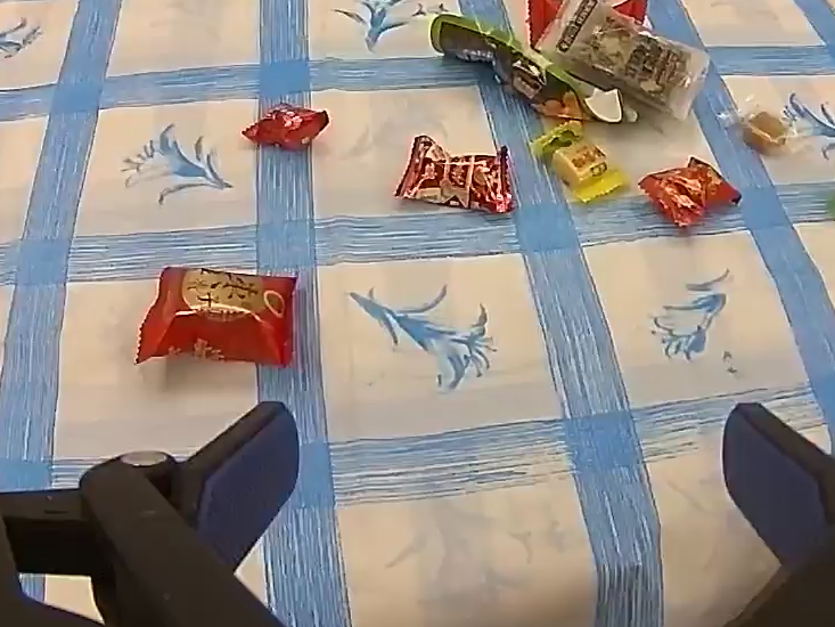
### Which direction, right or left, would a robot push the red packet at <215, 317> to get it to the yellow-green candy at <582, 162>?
Right.

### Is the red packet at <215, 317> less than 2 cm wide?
No.

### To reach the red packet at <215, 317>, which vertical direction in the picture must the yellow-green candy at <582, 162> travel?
Down.

